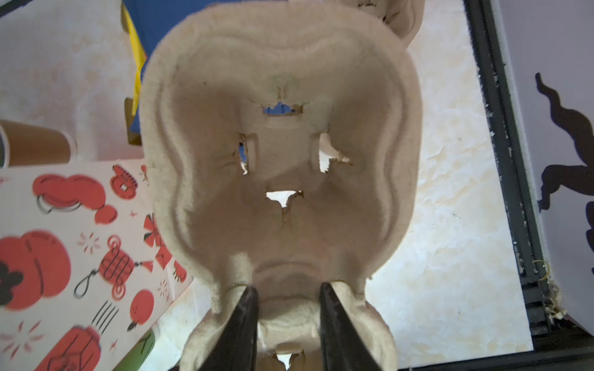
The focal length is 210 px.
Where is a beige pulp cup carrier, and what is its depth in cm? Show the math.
Pixel: (248, 56)
Edge pixels: (150, 186), (416, 186)
Apparent size = 416 − 150 = 266 px
Actual size ≈ 10.2 cm
Depth = focal length × actual size / apparent size = 210 × 10.2 / 266 = 8.1 cm
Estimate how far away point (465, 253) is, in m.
0.301
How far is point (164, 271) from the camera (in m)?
0.297
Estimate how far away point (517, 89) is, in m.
0.307
